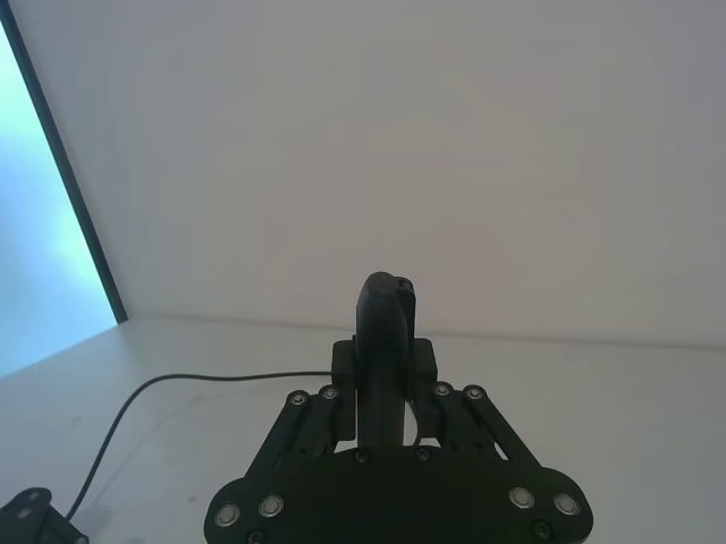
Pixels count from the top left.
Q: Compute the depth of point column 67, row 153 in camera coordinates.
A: Point column 67, row 153 sits about 74.2 cm away.
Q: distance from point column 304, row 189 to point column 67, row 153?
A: 45.3 cm or so.
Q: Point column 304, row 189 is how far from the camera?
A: Point column 304, row 189 sits about 59.6 cm away.
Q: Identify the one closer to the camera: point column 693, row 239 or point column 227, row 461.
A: Point column 227, row 461 is nearer the lens.
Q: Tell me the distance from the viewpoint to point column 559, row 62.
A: It's 43.8 cm away.
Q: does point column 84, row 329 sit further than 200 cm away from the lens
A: No.
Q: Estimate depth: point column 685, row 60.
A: I'd say 40.4 cm.
